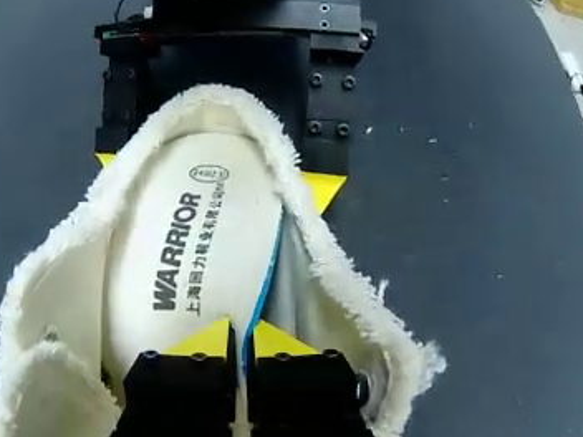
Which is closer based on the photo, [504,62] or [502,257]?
[502,257]

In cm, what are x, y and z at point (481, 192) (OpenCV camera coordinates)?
(11.2, -1.3, 18.3)

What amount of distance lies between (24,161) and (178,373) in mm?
195

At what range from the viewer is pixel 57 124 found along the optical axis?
185 millimetres

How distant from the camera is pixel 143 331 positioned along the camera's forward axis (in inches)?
4.05

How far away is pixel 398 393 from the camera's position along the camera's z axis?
3.24 inches

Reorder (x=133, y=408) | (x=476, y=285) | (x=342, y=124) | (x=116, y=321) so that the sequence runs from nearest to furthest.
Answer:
(x=133, y=408) < (x=116, y=321) < (x=342, y=124) < (x=476, y=285)

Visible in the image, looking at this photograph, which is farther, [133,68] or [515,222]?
[515,222]

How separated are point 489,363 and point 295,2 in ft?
0.672

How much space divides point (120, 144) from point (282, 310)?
10.8 cm

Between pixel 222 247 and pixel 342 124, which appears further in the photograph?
pixel 342 124

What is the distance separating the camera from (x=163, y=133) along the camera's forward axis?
0.138 m

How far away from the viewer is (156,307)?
106 millimetres

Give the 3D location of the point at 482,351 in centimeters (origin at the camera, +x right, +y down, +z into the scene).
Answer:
(10.8, 7.5, 16.4)

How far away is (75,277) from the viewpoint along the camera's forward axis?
0.295 feet

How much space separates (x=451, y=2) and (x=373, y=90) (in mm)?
124

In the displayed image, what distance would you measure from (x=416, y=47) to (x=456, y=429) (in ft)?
0.771

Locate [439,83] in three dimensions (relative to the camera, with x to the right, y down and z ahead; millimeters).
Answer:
(97, -83, 198)

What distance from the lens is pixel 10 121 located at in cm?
18.6

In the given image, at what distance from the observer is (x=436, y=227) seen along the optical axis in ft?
0.584

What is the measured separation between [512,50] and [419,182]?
0.499 feet

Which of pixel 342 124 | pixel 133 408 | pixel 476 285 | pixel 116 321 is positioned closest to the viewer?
pixel 133 408

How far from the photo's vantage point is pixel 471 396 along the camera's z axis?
158 mm
